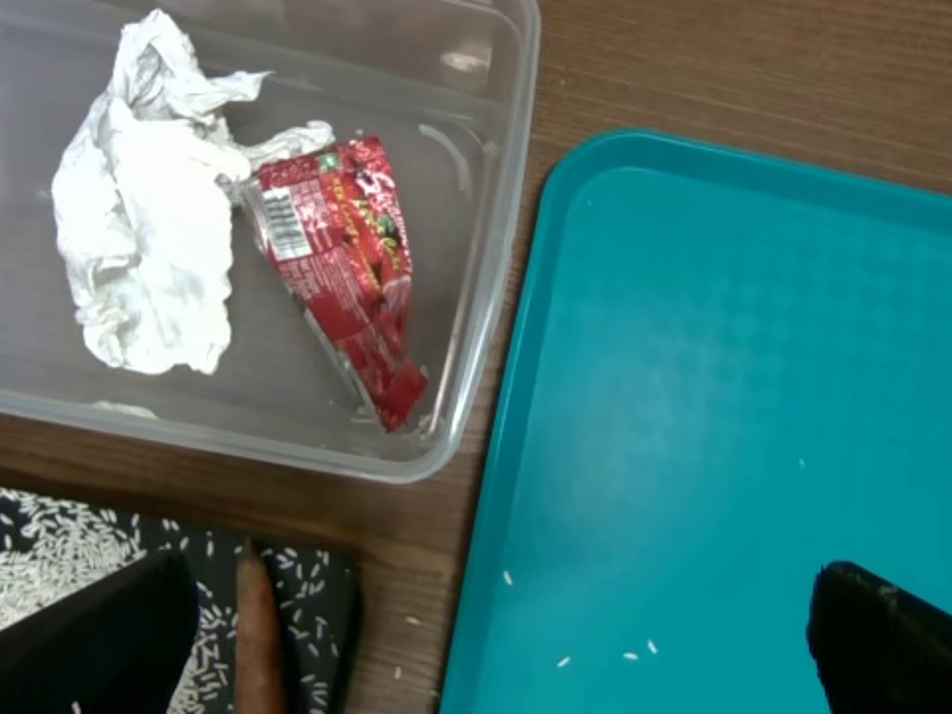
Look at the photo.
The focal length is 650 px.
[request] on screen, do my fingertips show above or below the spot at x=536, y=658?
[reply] above
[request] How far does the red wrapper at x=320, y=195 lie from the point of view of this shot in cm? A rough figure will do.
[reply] 30
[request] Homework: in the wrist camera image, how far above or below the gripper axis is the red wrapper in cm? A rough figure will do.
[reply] up by 1
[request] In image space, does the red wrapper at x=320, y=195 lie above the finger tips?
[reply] yes
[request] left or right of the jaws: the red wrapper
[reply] left
